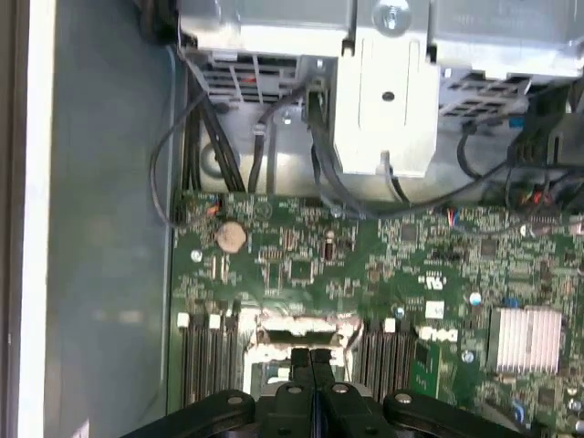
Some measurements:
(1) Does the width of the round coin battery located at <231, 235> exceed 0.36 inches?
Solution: yes
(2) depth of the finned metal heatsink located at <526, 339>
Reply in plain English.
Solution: Depth: 9.8 inches.
